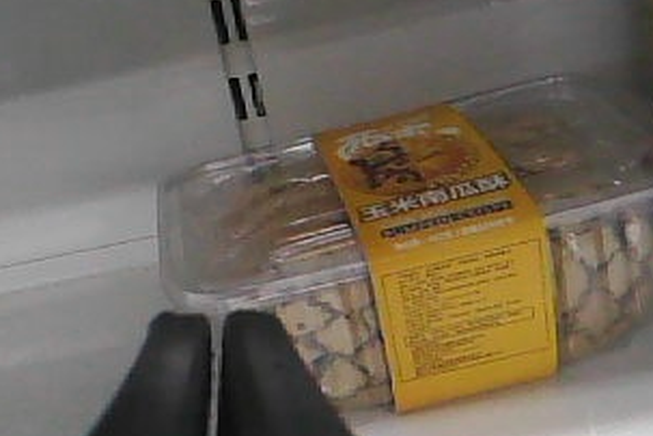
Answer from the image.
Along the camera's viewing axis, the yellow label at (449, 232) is 46.6 cm out.
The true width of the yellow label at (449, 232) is 7.6 cm.
